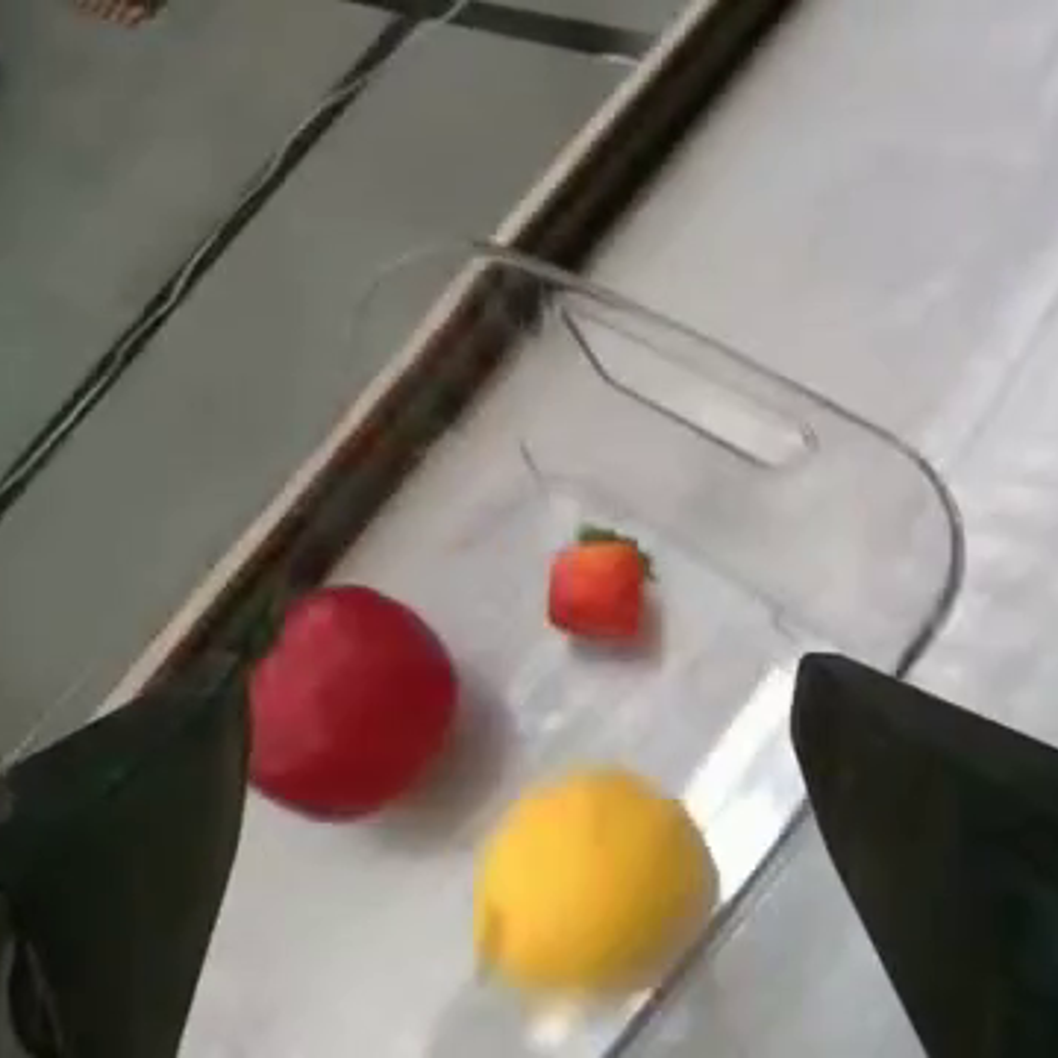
Question: Imagine someone sliding the red fruit located at [354, 697] over to the strawberry located at [595, 583]. Right or left, in the image?
Answer: right

Question: Given the yellow fruit located at [595, 877], is the strawberry located at [595, 583] down or up from it in the picture?
Answer: up

Question: Is the strawberry located at [595, 583] skinnier than 0.016 m? Answer yes or no.
Answer: no

Question: Measured against the yellow fruit located at [595, 877], does the red fruit located at [354, 697] sit left or right in the frame?
Answer: left

